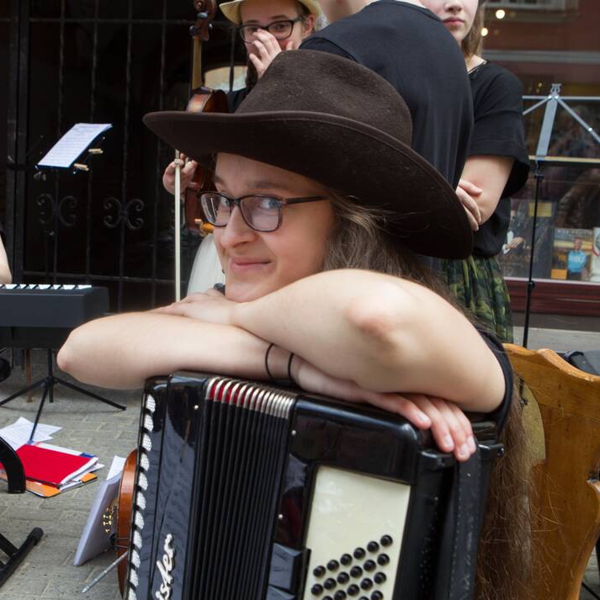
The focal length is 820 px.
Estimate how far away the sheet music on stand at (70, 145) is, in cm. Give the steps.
Opposite edges: (37, 166), (112, 125)
Actual size ≈ 44.3 cm
Size in the image = √((112 − 37)² + (166 − 125)²) = 85 px
Depth = focal length × actual size / size in the image = 820 × 44.3 / 85 = 427.4 cm
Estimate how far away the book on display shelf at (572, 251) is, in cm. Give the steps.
Opposite edges: (572, 228), (572, 280)
Actual size ≈ 32.9 cm
Size in the image = 280 − 228 = 52 px
Depth = focal length × actual size / size in the image = 820 × 32.9 / 52 = 518.8 cm
